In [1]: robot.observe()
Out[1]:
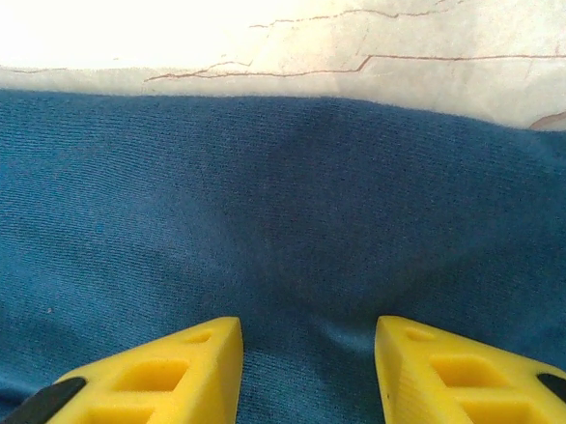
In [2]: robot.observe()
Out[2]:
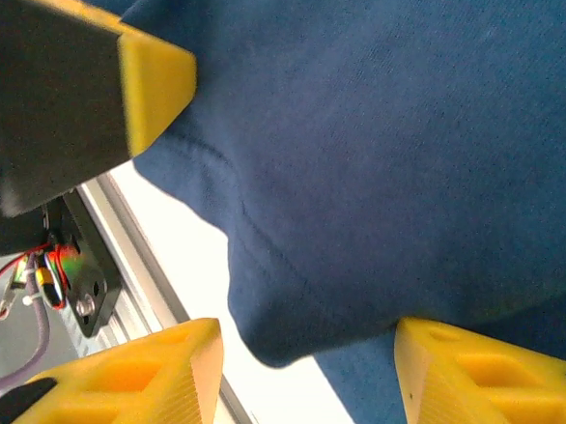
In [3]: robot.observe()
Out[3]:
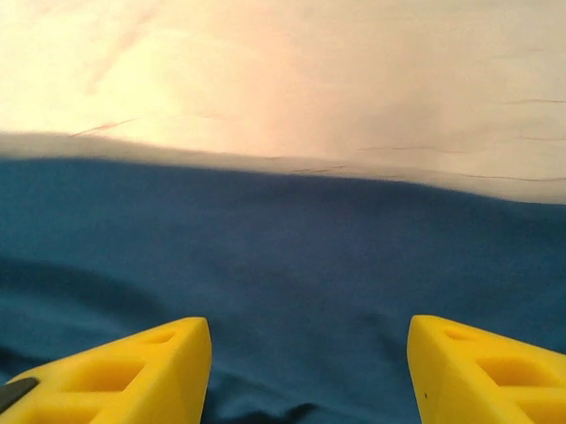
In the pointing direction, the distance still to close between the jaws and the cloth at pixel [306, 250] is 5.7 centimeters.
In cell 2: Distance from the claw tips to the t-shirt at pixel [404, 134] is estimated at 5.5 centimeters.
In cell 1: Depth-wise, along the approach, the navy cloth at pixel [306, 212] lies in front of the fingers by 0.8 centimeters.
